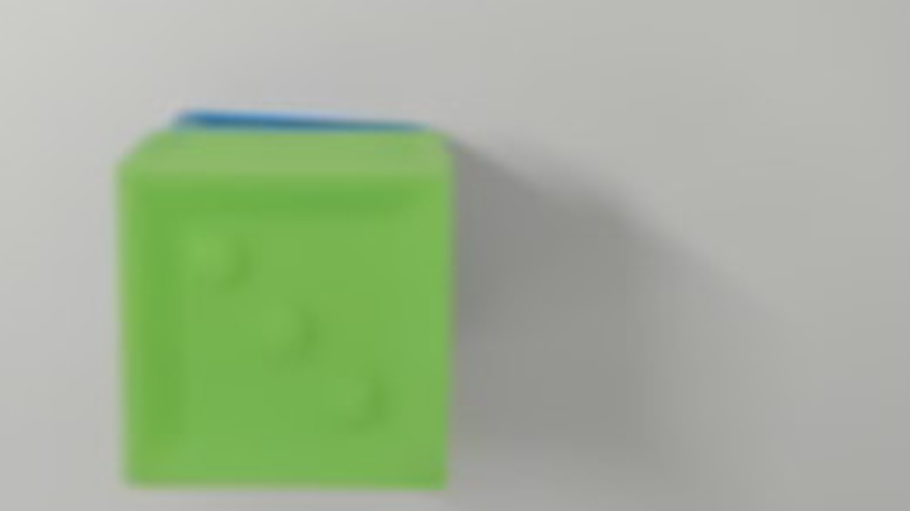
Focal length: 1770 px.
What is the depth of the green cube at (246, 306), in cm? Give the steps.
Actual span ≈ 5.2 cm
Edges: (124, 306), (449, 306)
Apparent span = 449 − 124 = 325 px
Distance = focal length × actual span / apparent span = 1770 × 5.2 / 325 = 28.3 cm
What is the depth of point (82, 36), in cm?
37.3
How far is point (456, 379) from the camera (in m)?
0.393
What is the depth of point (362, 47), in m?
0.374
